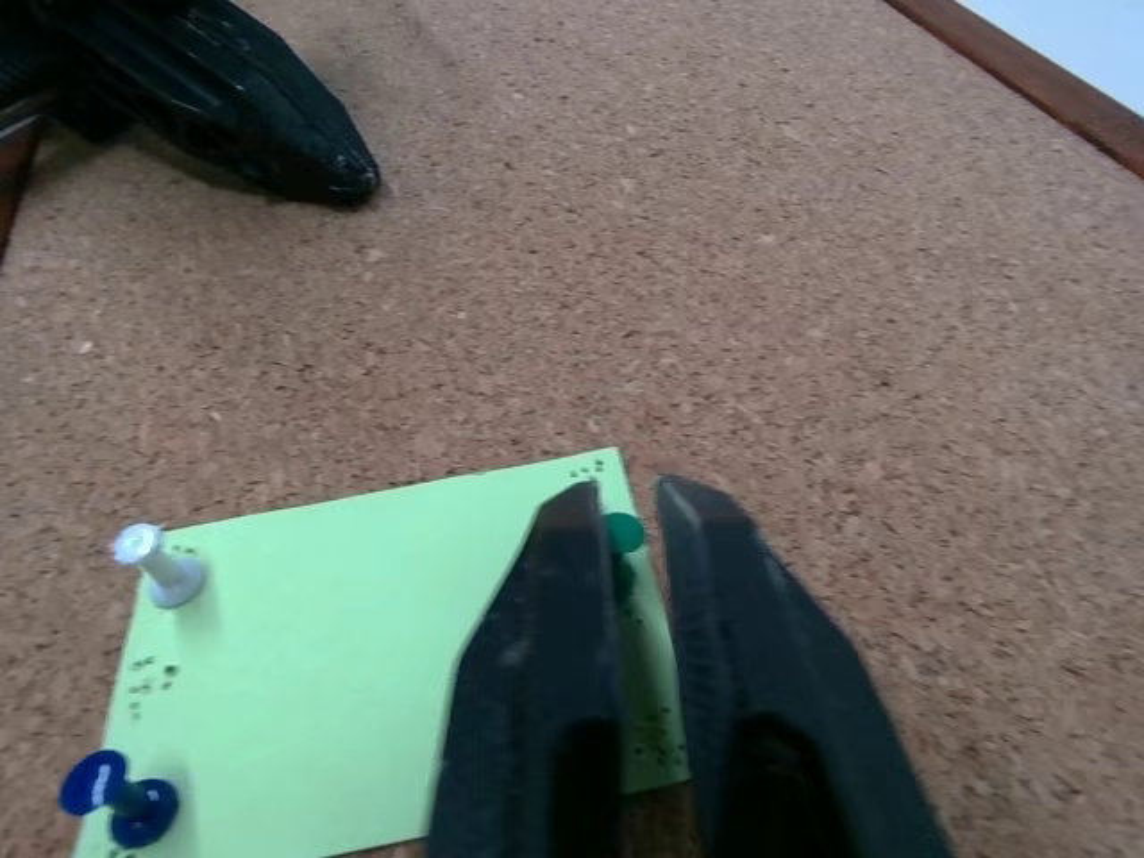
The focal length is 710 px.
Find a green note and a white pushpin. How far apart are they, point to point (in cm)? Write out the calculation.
Green note: at (283, 696), depth ≈ 9.4 cm
White pushpin: at (176, 576), depth ≈ 10.1 cm
Offset in the image plane ≈ 2.4 cm
Depth offset = 10.1 - 9.4 = 0.7 cm
Distance = sqrt(offset in the image plane^2 + depth offset^2) = sqrt(2.4^2 + 0.7^2) = 2.5 cm
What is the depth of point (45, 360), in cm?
13.3
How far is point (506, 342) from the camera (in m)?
0.135
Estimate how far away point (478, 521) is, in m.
0.111
